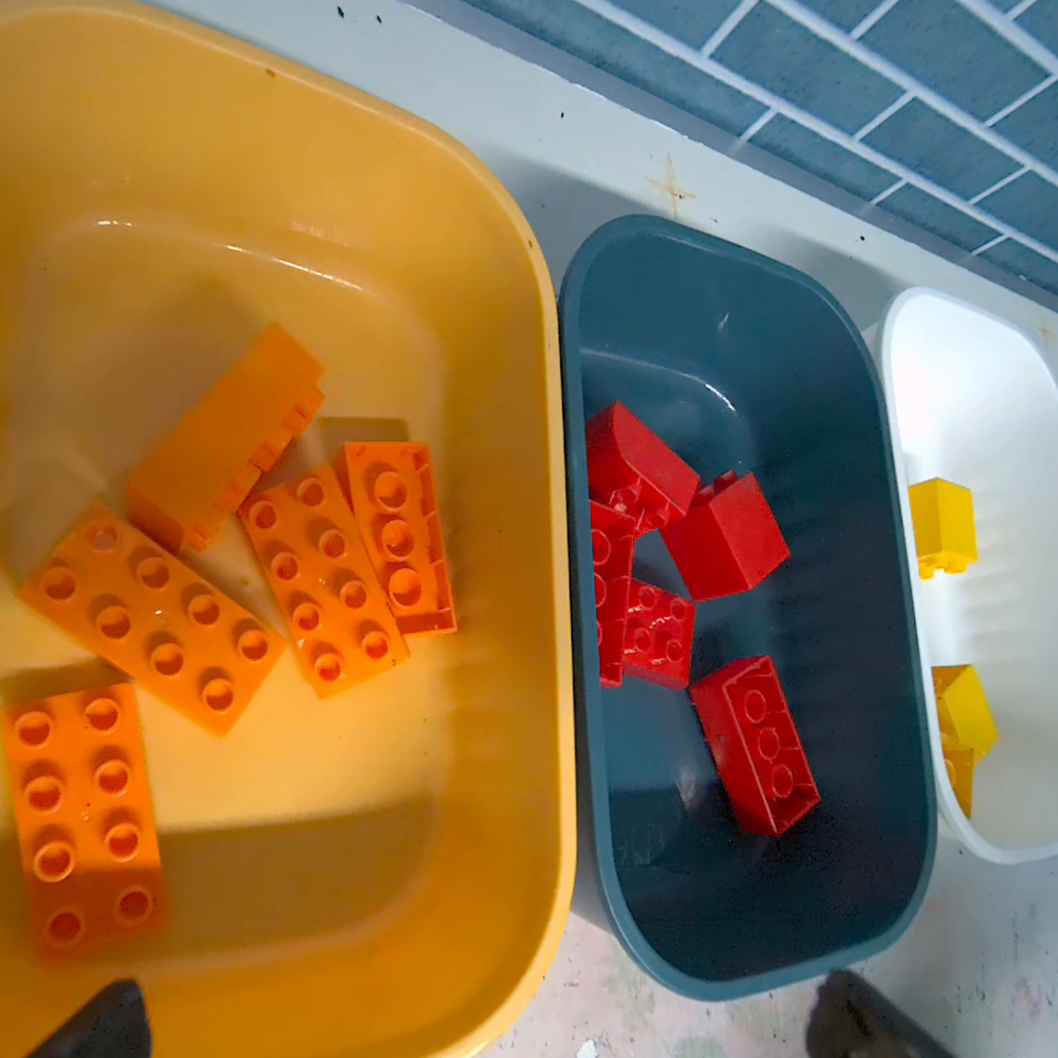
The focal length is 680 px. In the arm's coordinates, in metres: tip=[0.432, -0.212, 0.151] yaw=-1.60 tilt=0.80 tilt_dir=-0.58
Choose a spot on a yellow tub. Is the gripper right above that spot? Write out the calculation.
Yellow tub: pixel (207, 142)
Going straight down, the gripper lands at: (265, 862)
Offset right in the picture ≈ -0.036 m
Offset up in the picture ≈ 0.196 m
Picture right, in the arm's axes = (cos(yaw), sin(yaw)) = (cos(-1.60), sin(-1.60)) = (-0.029, -1.000)
Picture up, in the arm's axes = (-sin(yaw), cos(yaw)) = (1.000, -0.029)
Move = offset right · picture right + offset up · picture up = -0.036 · (-0.029, -1.000) + 0.196 · (1.000, -0.029) = (0.197, 0.030) m
New position = tip + move = (0.432, -0.212) + (0.197, 0.030) = (0.629, -0.182) m
Length of the move = √(0.197² + 0.030²) = 0.199 m
Lined up (within 0.02 m)? 0.199 ≥ 0.02, so no
